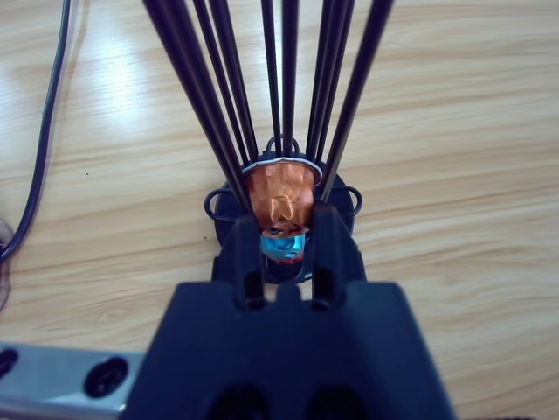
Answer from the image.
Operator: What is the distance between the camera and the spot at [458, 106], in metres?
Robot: 0.250 metres
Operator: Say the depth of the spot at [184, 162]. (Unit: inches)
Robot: 8.9 inches
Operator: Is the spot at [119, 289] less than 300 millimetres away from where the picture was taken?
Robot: yep
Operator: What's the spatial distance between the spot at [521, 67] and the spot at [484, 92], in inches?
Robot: 2.6 inches
